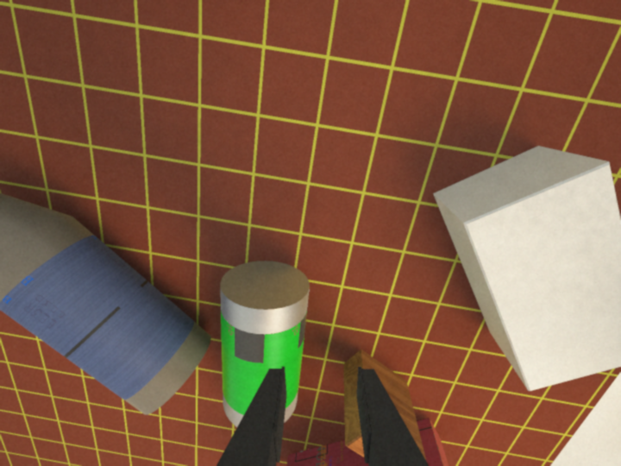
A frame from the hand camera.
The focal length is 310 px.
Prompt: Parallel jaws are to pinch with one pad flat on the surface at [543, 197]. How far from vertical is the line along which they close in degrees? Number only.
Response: 1

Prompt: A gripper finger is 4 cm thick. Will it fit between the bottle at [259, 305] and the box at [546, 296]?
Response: yes

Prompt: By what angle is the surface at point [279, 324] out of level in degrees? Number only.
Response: 30

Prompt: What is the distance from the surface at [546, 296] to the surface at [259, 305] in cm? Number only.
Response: 13

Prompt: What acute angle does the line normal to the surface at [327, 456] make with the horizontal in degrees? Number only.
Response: 0

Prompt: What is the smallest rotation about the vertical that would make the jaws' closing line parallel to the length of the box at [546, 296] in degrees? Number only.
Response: 63

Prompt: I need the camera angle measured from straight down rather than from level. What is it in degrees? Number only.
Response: 23

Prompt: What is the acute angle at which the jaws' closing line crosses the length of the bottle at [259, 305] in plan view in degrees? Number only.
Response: 83

